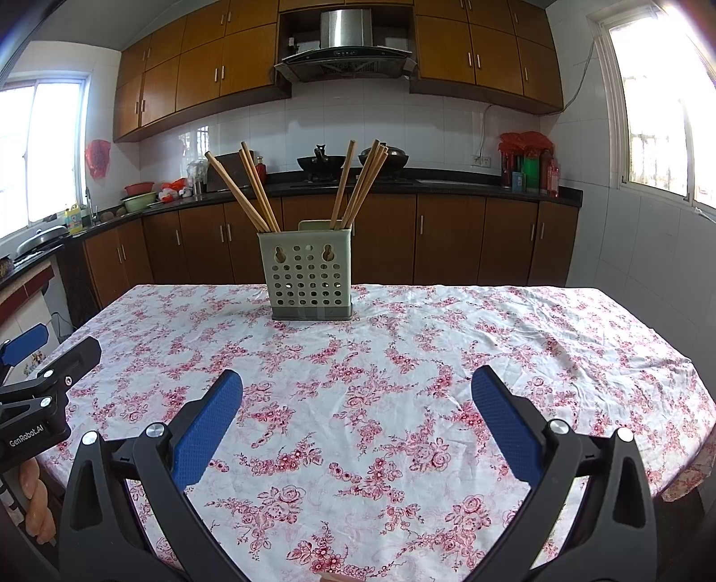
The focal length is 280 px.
The perforated holder at (x=307, y=263) is approximately 13 centimetres in width.
The z-distance from the camera to the floral cloth is 21 centimetres.
The camera is separated from the perforated holder at (x=307, y=263) by 39 centimetres.
